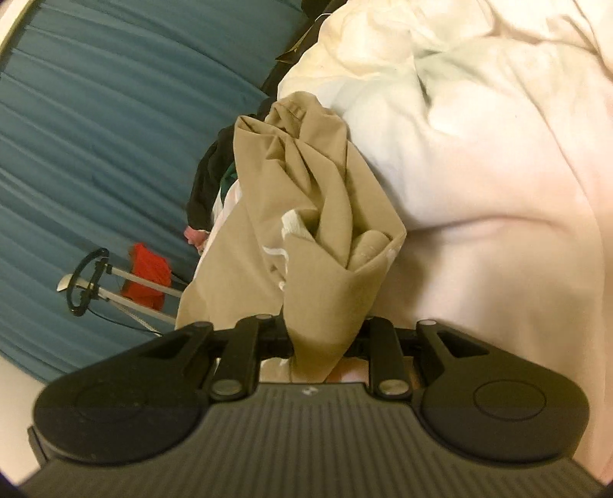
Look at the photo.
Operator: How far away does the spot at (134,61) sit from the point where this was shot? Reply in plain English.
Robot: The spot at (134,61) appears at a camera distance of 104.5 cm.
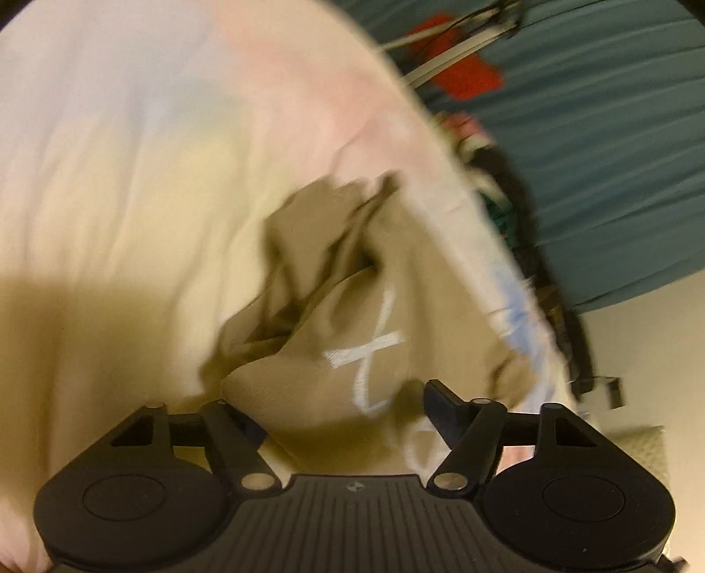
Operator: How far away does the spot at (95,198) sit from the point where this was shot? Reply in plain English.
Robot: The spot at (95,198) appears at a camera distance of 9.3 cm.
